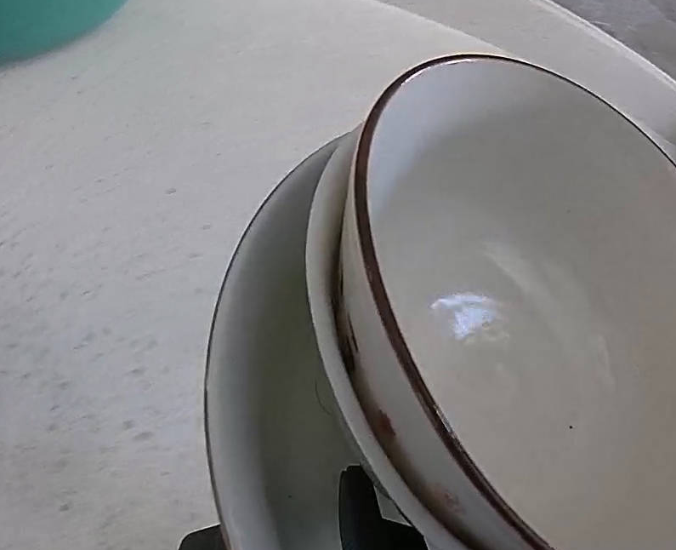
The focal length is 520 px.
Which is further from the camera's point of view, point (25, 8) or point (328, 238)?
point (25, 8)

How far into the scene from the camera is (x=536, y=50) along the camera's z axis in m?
0.435

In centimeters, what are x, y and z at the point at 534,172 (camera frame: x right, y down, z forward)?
(5.0, -2.7, 12.6)

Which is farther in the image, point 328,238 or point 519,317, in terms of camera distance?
point 519,317

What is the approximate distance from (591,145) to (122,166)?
0.198 metres

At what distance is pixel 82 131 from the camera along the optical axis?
233 millimetres

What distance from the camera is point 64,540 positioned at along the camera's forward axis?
0.143 meters

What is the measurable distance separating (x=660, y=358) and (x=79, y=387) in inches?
7.51

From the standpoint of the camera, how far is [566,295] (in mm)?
133

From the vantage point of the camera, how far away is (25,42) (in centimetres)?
23.4

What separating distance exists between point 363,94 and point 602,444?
0.851ft

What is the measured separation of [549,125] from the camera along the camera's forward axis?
12.1 centimetres

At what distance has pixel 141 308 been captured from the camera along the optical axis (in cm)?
19.8

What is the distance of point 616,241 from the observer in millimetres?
127

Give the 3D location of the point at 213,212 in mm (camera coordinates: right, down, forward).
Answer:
(-56, -29, 233)

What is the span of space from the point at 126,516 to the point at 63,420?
4.2 cm

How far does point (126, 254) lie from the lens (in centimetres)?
20.7

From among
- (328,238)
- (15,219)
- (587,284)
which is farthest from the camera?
(15,219)

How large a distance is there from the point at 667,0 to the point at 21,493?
58.8cm

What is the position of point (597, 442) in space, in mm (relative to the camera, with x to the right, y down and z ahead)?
(69, 41, 120)

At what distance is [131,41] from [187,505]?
0.262 metres

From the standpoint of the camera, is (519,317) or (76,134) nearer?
(519,317)

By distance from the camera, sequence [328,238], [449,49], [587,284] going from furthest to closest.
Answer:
1. [449,49]
2. [587,284]
3. [328,238]
